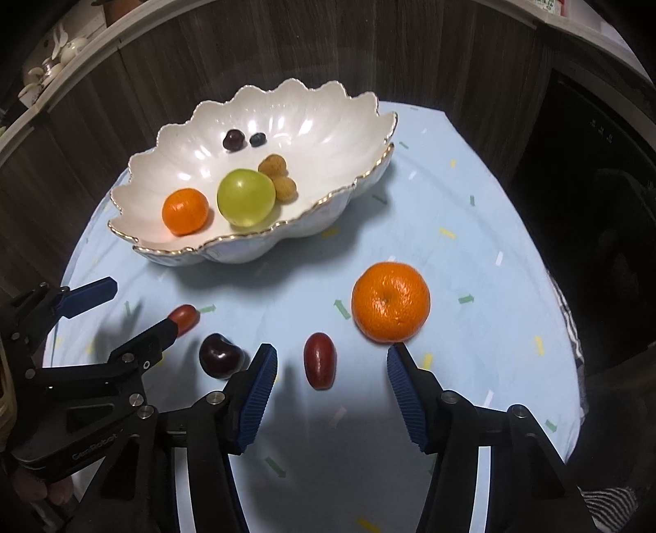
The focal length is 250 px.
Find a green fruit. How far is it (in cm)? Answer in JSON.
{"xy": [244, 195], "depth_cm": 17.4}
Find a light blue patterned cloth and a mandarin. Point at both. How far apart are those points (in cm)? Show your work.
Light blue patterned cloth: pixel (345, 452), depth ≈ 12.3 cm
Mandarin: pixel (390, 300), depth ≈ 13.5 cm
Difference in the image plane ≈ 9.2 cm
Depth difference = 13.5 − 12.3 = 1.2 cm
Straight-line distance = √(difference in the image plane² + depth difference²) = √(9.2² + 1.2²) = 9.3 cm
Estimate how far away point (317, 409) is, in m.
0.138
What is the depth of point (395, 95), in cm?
44.4
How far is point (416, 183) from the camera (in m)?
0.228
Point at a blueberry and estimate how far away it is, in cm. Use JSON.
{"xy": [258, 139], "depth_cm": 26.8}
